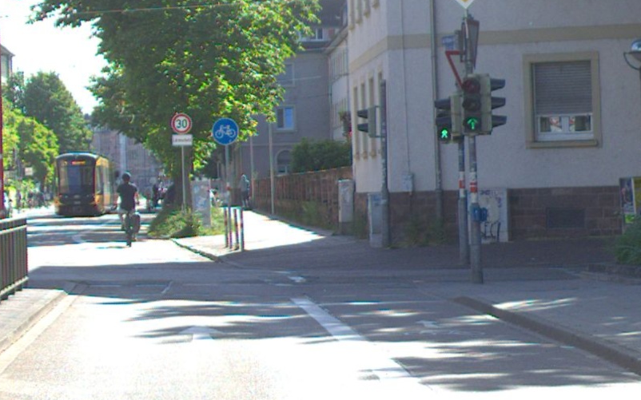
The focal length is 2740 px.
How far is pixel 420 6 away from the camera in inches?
2109

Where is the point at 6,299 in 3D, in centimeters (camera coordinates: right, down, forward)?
(-327, 104, 2878)

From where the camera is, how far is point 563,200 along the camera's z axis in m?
52.8

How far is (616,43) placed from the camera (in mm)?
52336

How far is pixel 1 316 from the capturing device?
27.6 metres

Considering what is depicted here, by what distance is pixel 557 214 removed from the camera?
5284cm

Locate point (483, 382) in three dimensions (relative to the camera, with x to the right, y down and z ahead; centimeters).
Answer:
(114, 127, 1913)

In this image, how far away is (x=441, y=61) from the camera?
176 feet

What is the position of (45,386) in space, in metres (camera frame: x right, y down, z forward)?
(-1.96, 1.32, 19.62)

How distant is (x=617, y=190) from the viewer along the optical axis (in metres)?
52.4

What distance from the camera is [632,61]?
171ft

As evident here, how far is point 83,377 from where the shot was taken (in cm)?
2059
